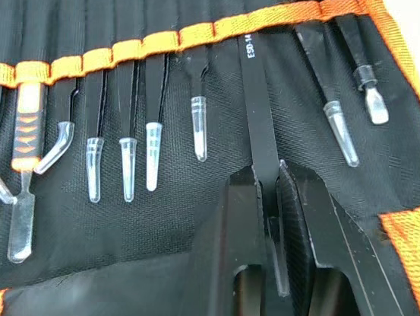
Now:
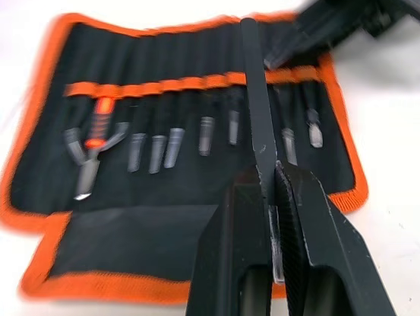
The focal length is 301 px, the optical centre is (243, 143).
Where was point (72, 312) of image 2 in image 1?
out of view
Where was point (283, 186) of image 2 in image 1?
on the gripper
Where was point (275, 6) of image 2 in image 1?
out of view
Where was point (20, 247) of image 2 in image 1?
out of view
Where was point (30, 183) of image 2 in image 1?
out of view
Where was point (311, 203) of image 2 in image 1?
on the gripper
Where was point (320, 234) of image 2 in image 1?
on the gripper
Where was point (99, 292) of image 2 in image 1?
out of view
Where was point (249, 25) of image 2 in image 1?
out of view
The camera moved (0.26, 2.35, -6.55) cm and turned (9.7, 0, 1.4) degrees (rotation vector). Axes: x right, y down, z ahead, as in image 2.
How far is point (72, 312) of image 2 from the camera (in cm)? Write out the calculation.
Match in image 1: out of view, so can't triangulate
Estimated depth ≈ 15.1 cm
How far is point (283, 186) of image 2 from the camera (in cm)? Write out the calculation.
Match in image 1: it moves with the camera, so can't triangulate
Estimated depth ≈ 8.1 cm
